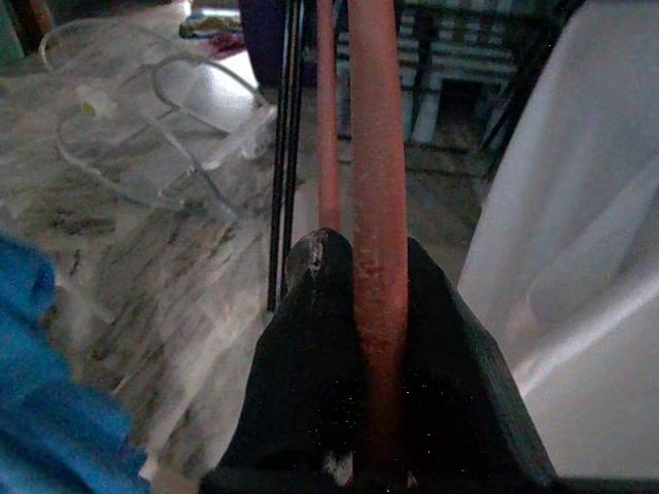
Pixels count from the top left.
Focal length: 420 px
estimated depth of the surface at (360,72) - 71 millimetres
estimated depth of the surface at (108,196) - 1146 millimetres
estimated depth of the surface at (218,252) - 1032 millimetres
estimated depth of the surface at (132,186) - 1178 millimetres
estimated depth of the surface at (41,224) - 1052 millimetres
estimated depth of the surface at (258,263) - 1015 millimetres
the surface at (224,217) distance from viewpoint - 1120 millimetres
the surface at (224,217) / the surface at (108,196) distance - 335 millimetres
